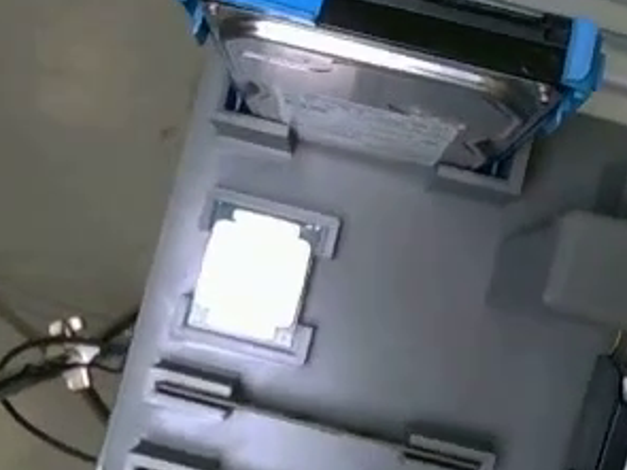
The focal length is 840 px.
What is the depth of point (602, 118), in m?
0.366
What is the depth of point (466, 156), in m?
0.307
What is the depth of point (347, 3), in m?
0.216
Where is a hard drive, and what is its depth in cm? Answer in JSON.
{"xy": [402, 73], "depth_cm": 22.2}
